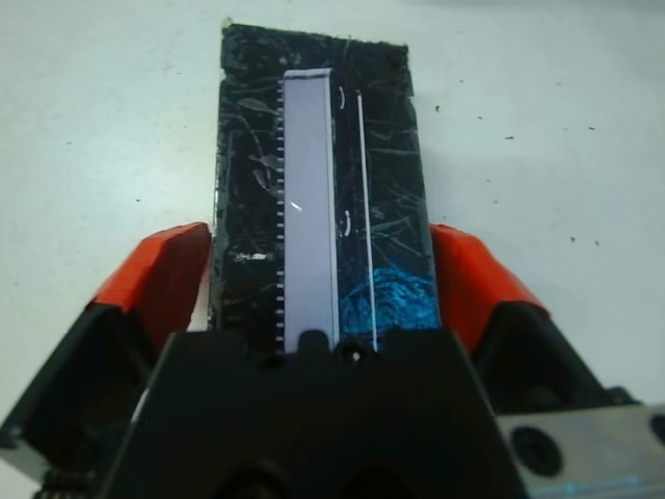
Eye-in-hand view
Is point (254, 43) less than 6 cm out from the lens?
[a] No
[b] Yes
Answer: a
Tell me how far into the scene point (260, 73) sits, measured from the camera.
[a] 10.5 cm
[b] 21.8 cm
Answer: a
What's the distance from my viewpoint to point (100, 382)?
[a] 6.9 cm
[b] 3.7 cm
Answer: a
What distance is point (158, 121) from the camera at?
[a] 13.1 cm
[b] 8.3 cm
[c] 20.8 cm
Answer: a
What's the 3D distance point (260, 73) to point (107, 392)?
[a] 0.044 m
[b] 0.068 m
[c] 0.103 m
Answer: c
